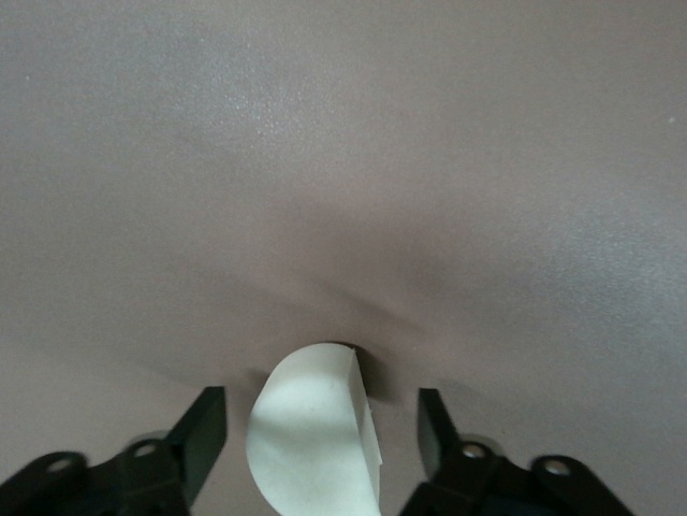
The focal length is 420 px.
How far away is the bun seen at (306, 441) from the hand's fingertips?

About 2.8 cm.

